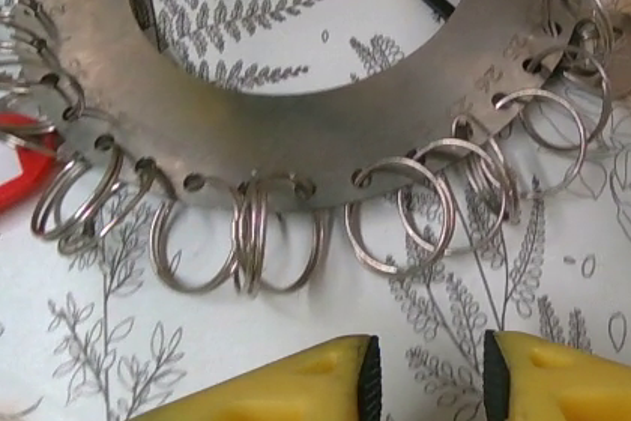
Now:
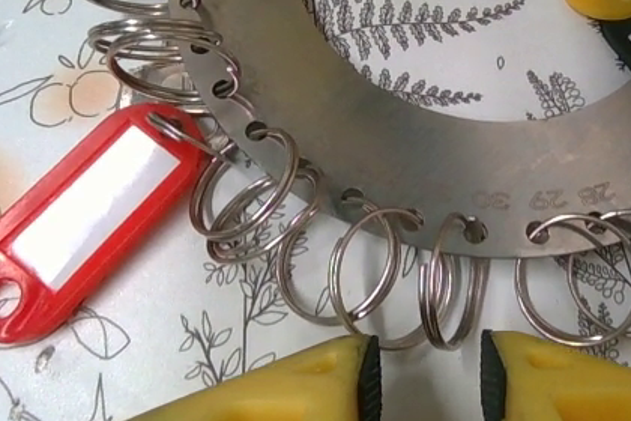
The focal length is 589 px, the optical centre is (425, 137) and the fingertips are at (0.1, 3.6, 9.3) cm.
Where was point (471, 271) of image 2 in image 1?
[312, 223]
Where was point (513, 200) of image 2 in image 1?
[338, 154]
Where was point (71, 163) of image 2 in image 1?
out of view
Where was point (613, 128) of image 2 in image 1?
[427, 74]
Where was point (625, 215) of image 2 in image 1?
[439, 147]
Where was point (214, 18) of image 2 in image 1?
[58, 55]
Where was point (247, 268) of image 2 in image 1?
[104, 250]
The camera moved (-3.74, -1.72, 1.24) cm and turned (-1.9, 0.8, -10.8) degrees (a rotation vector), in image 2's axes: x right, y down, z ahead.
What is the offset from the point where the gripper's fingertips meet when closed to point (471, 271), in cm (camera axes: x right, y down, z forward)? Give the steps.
Match in image 1: (312, 223)
Lens distortion: small
With the camera's turn undone = (312, 223) rotated by (1.9, -0.8, 10.8) degrees = (292, 180)
Disparity in x = 292 - 471 = -179 px
Pixels from centre = 292 - 425 = -133 px
Depth = (focal length · move right - pixels from centre · move ahead) / disparity = (589 · (-3.74) - (-133) · 1.24) / (-179) = (-2202.86 - (-164.92)) / (-179) = -2037.94 / (-179) = 11.4 cm
Right of the camera = (x - centre x) · depth / focal length = (471 - 425) · 11.4 / 589 = 0.9 cm
Down from the camera = (y - centre y) · depth / focal length = (271 - 137) · 11.4 / 589 = 2.6 cm
Offset = (right, down, depth) - fingertips = (0.9, 2.6, 11.4) - (0.1, 3.6, 9.3) = (0.8, -1.0, 2.1) cm
Is that point where the fingertips would close? no
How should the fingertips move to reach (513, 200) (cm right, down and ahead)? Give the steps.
Match in image 1: (338, 154)
Lens distortion: small
With the camera's turn undone = (338, 154) rotated by (1.9, -0.8, 10.8) degrees = (330, 117)
Disparity in x = 330 - 513 = -183 px
Pixels from centre = 330 - 425 = -95 px
Depth = (focal length · move right - pixels from centre · move ahead) / disparity = (589 · (-3.74) - (-95) · 1.24) / (-183) = (-2202.86 - (-117.8)) / (-183) = -2085.06 / (-183) = 11.4 cm
Right of the camera = (x - centre x) · depth / focal length = (513 - 425) · 11.4 / 589 = 1.7 cm
Down from the camera = (y - centre y) · depth / focal length = (200 - 137) · 11.4 / 589 = 1.2 cm
Offset = (right, down, depth) - fingertips = (1.7, 1.2, 11.4) - (0.1, 3.6, 9.3) = (1.6, -2.4, 2.1) cm
Is that point where the fingertips would close? no
